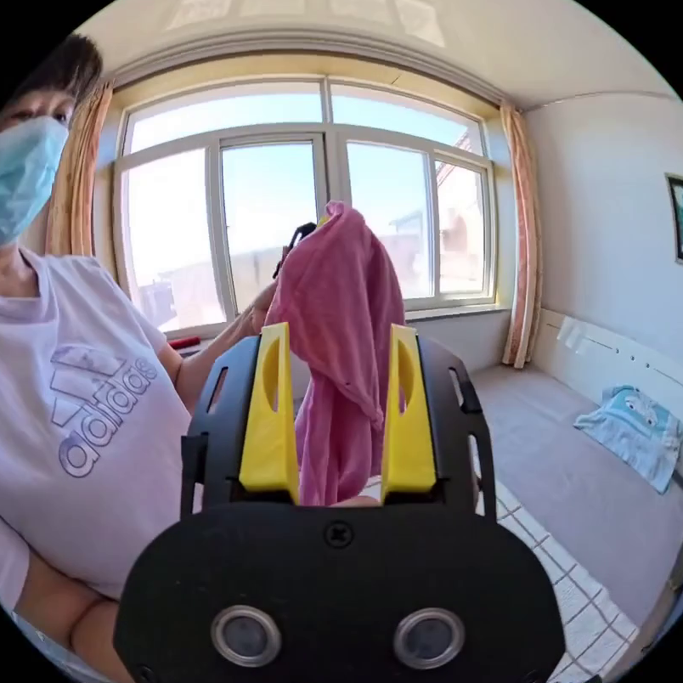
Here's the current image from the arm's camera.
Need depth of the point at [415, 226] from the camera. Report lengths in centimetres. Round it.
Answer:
180cm
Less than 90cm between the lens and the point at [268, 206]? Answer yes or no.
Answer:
no
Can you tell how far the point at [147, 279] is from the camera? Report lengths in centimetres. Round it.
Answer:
139cm
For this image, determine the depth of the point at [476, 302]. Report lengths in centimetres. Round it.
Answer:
202cm
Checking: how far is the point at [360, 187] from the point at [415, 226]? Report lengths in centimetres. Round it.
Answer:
56cm
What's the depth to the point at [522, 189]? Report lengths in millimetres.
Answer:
1438mm
